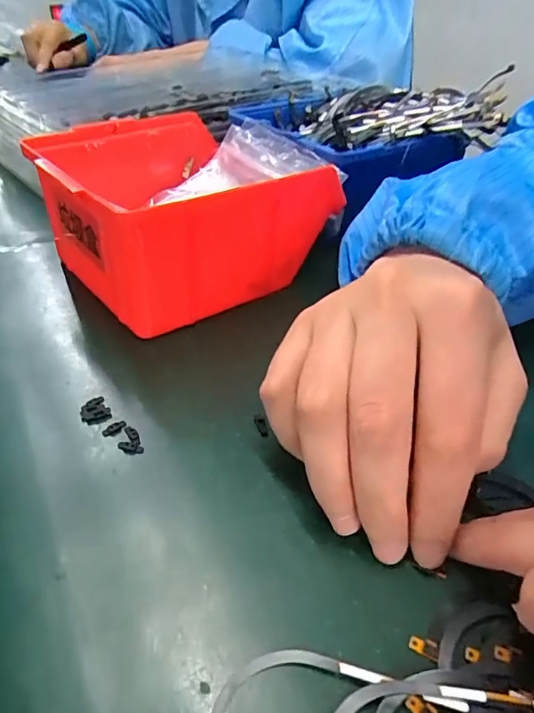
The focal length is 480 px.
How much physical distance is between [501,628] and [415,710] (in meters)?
0.038

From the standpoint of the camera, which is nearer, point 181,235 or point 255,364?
point 181,235

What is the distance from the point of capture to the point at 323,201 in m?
0.262

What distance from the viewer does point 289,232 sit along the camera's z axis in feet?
0.850

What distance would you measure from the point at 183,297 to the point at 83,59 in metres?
0.599

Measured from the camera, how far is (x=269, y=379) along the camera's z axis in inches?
6.82

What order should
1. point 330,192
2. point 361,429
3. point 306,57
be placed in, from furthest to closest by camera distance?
point 306,57 > point 330,192 > point 361,429

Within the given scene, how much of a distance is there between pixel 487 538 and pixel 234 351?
0.165 m

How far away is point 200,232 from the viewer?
0.736ft

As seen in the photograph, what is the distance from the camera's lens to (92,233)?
0.238 metres

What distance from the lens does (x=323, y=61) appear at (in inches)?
21.02

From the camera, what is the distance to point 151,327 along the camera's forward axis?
0.780ft

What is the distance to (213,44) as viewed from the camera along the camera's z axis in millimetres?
558

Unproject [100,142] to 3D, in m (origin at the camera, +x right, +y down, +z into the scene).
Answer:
(-0.098, -0.123, 0.290)

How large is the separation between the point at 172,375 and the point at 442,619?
172 millimetres

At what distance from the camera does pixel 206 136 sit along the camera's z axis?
33.5cm

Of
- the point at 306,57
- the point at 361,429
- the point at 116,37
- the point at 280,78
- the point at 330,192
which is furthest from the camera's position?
the point at 116,37

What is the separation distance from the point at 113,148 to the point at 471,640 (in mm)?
301

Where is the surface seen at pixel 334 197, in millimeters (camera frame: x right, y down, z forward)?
(34, -81, 267)

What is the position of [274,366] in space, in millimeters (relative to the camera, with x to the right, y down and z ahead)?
(2, 5, 176)

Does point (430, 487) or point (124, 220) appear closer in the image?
point (430, 487)

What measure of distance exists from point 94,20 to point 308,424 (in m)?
0.767

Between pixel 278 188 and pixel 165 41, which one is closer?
pixel 278 188
